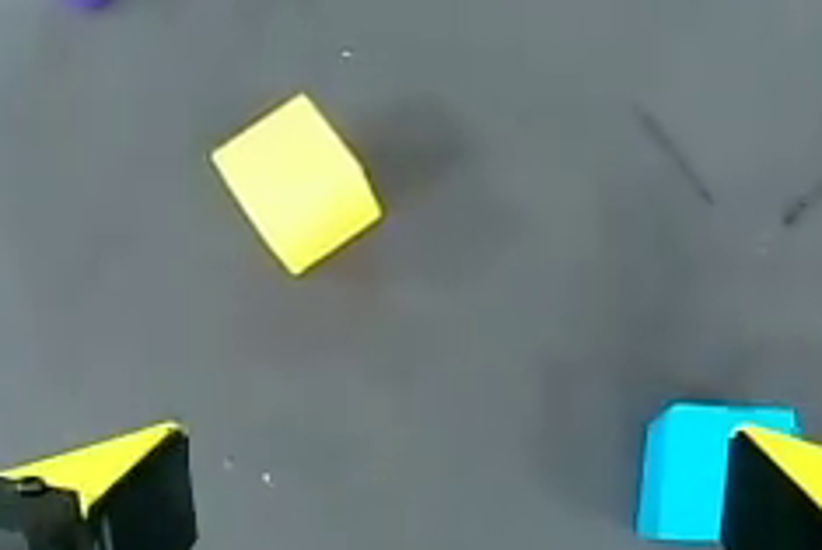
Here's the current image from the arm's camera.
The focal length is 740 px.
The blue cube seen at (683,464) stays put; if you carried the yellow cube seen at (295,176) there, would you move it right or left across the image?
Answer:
right
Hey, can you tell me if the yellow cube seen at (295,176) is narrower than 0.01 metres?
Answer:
nope
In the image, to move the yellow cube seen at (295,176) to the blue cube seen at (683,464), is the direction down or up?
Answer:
down
